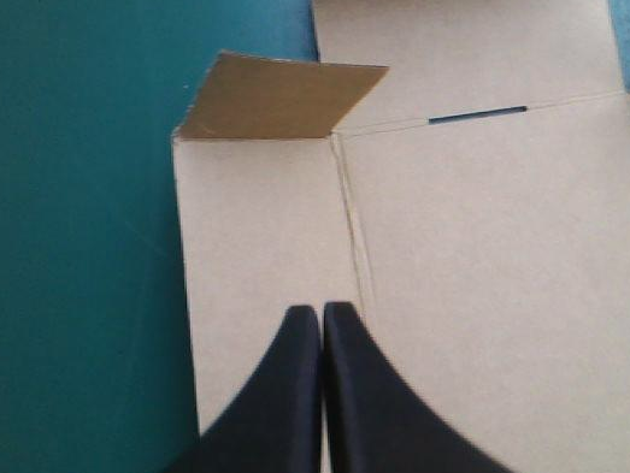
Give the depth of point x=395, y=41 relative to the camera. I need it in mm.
366 millimeters
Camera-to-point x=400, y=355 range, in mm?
350 millimeters
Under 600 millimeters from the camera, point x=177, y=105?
yes
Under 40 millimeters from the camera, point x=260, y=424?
no
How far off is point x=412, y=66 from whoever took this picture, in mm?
364 millimeters
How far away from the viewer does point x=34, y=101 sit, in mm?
374 millimeters
